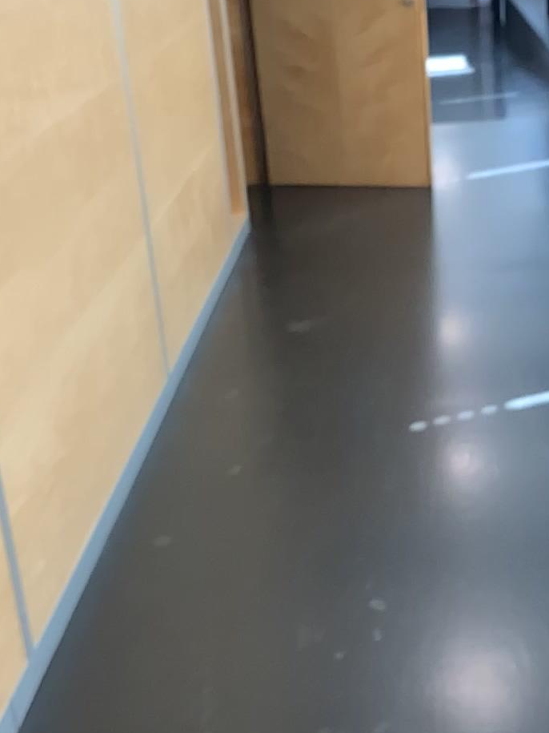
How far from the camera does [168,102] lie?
15.7ft

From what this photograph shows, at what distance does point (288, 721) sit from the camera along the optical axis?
2.60 metres

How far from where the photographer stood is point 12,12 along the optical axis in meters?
2.89

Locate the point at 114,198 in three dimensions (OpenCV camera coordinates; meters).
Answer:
(-0.47, -0.49, 3.84)

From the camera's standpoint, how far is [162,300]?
14.8ft

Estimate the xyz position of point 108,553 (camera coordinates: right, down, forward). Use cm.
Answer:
(-42, 48, 336)

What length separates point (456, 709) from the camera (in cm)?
258

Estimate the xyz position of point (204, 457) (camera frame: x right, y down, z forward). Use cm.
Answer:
(-21, 27, 386)

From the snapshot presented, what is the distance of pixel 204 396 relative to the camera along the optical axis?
4.29 metres

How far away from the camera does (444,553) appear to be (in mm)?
3182

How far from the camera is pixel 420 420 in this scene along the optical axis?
396 cm

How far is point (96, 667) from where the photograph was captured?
9.38 ft
